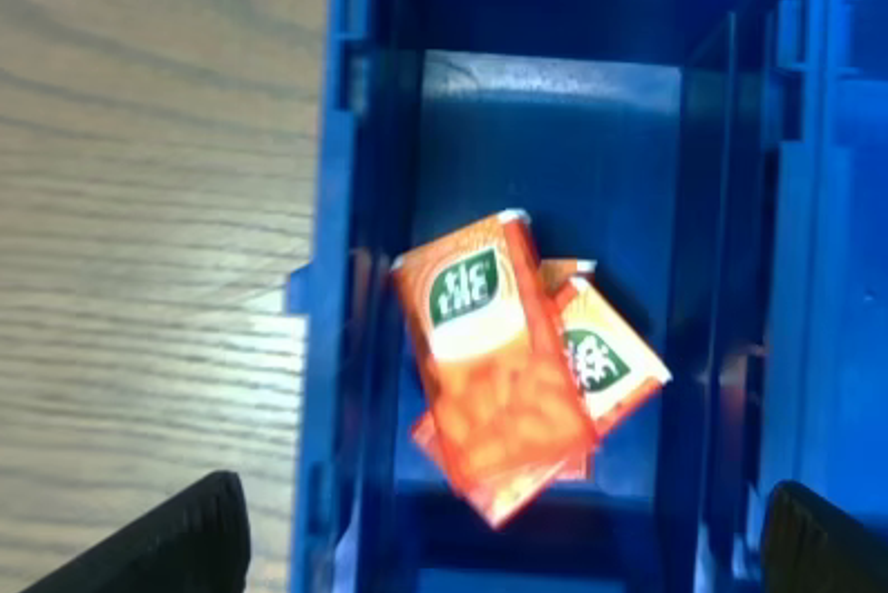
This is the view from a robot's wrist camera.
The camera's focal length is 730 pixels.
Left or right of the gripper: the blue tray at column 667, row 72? Right.
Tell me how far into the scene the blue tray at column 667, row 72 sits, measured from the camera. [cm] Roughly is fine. 22 centimeters.
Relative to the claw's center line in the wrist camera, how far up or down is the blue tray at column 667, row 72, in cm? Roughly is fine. 3 centimeters up.
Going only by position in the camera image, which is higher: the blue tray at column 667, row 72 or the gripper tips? The blue tray at column 667, row 72.
